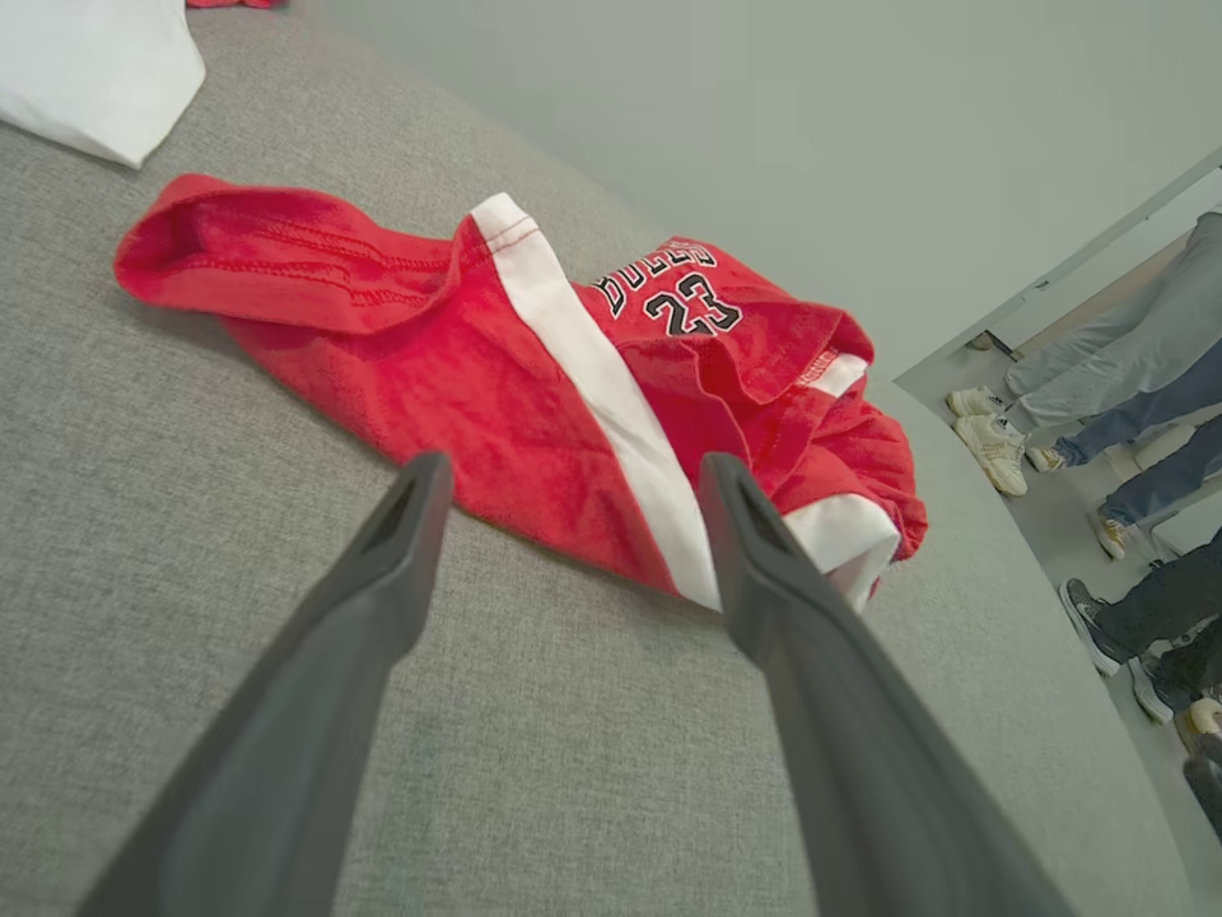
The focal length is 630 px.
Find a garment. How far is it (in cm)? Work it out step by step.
Pixel: (453, 371)
Edges: (153, 206), (926, 515)
Span in the image = √((926 − 153)² + (515 − 206)²) = 832 px
Actual span ≈ 27.3 cm
Depth = focal length × actual span / span in the image = 630 × 27.3 / 832 = 20.7 cm
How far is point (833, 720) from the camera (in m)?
0.064
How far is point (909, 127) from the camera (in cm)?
65.8
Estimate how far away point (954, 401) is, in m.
1.847
